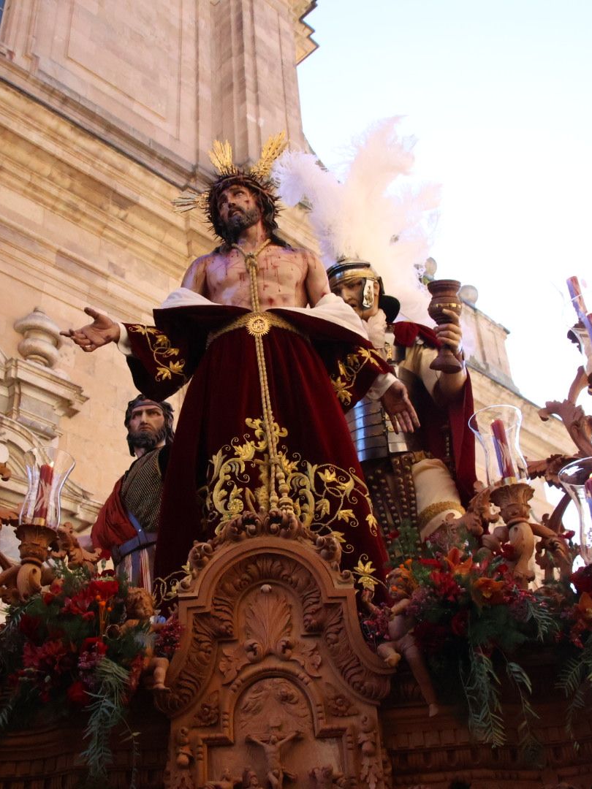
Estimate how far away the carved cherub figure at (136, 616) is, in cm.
270.1
